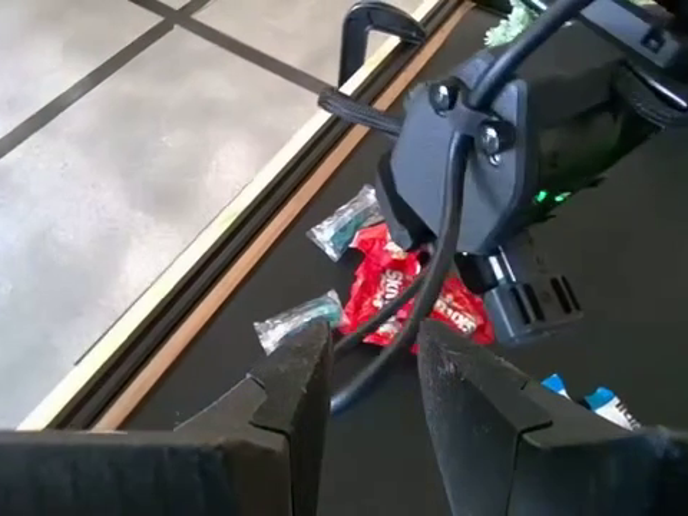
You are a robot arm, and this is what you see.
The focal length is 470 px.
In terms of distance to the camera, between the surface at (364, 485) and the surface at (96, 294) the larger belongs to the surface at (96, 294).
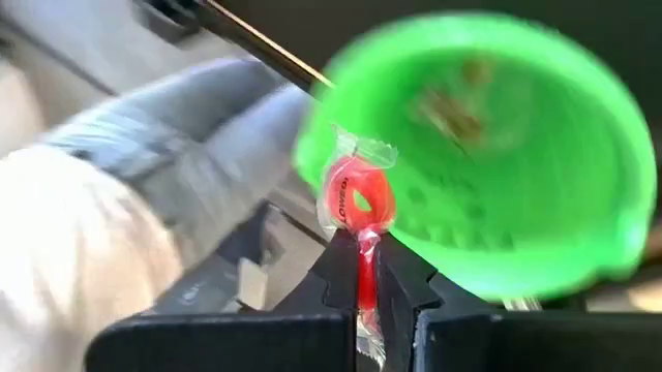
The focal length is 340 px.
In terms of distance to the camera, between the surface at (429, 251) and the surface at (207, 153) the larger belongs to the surface at (207, 153).
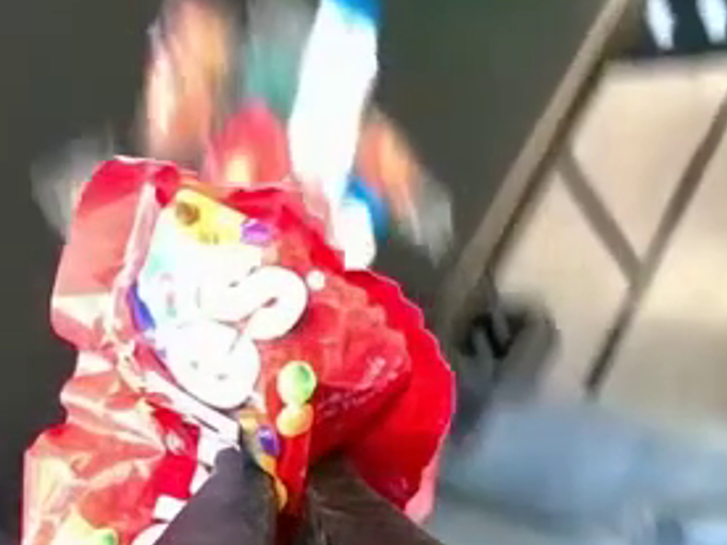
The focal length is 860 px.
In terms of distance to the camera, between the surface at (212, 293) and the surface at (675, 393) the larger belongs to the surface at (675, 393).
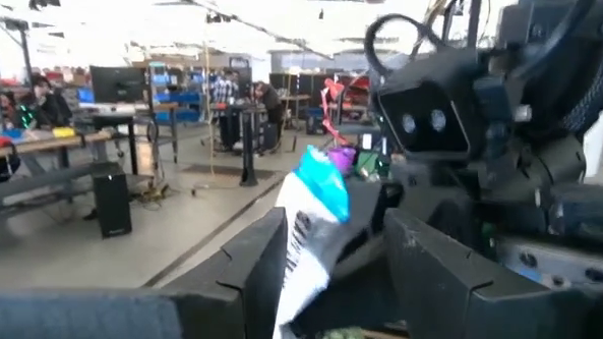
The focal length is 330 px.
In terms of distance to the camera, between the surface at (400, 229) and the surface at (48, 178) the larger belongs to the surface at (48, 178).
